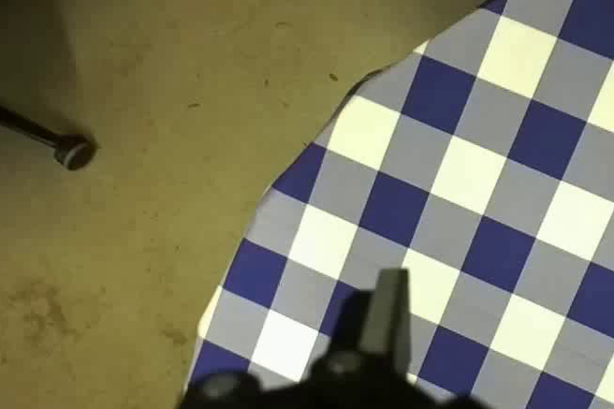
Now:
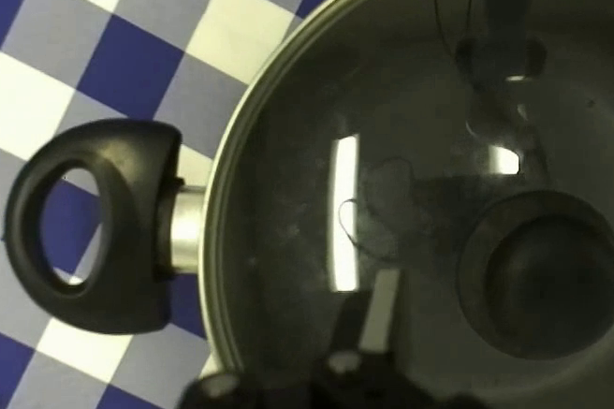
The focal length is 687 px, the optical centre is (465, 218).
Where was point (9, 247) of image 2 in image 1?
out of view
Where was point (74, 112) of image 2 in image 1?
out of view
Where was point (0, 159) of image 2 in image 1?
out of view
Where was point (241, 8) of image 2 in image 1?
out of view
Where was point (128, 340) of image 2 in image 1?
out of view
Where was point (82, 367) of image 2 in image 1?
out of view
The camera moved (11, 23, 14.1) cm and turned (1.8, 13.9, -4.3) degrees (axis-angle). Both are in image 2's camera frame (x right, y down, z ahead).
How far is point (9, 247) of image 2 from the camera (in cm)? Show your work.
Same point in image 1: out of view, so can't triangulate
Estimated depth ≈ 24.8 cm
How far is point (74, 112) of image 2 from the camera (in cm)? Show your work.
Same point in image 1: out of view, so can't triangulate
Estimated depth ≈ 35.3 cm
